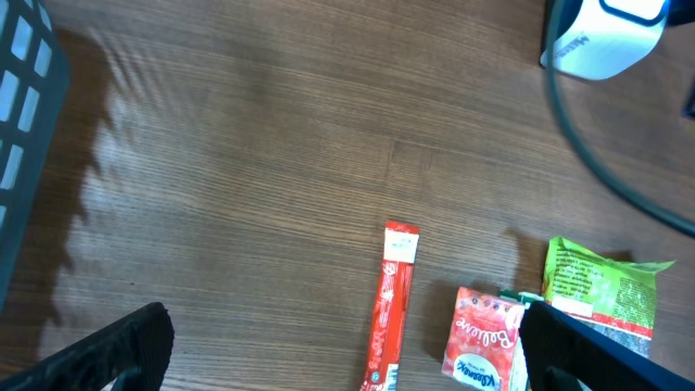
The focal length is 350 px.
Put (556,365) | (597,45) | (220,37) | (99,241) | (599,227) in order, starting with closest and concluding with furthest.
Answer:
(556,365), (99,241), (220,37), (597,45), (599,227)

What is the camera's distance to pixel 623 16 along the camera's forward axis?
0.307m

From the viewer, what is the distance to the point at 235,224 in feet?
0.915

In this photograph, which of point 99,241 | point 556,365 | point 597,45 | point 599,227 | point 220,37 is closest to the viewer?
point 556,365

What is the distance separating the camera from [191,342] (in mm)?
263

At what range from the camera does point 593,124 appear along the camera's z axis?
36.8 centimetres

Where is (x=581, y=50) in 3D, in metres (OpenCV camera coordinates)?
(0.219, -0.137, 0.328)

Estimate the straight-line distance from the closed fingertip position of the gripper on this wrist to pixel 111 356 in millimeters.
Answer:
53

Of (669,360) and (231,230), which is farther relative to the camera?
(669,360)

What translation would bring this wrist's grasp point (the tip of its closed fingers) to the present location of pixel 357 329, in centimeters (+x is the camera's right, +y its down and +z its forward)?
(0.9, 7.7, 19.6)

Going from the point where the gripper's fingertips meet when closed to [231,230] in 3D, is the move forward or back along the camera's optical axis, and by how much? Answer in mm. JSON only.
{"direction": "forward", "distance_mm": 183}

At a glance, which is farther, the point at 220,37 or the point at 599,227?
the point at 599,227

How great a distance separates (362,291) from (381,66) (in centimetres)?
20.1

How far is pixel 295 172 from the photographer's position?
0.965ft

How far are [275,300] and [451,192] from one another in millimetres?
180

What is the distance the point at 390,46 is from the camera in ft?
1.067

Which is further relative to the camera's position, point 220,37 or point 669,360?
point 669,360

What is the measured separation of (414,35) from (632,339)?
1.147 ft

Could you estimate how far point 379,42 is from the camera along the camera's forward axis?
1.060ft

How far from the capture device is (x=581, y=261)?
1.037 feet

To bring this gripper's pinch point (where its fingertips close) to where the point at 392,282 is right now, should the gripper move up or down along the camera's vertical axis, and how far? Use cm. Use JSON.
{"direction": "down", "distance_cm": 3.9}

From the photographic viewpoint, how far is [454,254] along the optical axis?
1.043ft

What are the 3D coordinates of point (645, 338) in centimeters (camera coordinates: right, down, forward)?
(27.9, 13.3, 32.7)

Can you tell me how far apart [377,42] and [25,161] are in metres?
0.279

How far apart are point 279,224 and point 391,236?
0.094 meters

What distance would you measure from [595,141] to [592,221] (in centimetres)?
8.4

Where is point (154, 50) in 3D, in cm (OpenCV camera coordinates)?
(-15.5, -11.7, 27.9)
